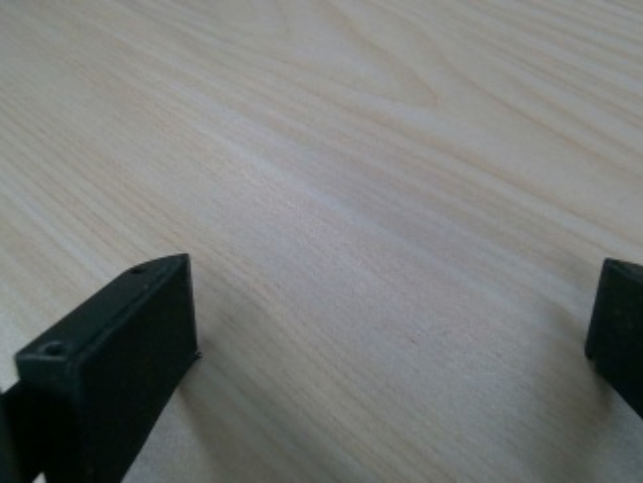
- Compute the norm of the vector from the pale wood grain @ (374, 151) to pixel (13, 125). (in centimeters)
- Roughly 11.0 centimetres
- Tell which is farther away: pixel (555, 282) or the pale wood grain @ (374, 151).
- The pale wood grain @ (374, 151)
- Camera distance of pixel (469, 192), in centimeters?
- Roughly 11.8 centimetres
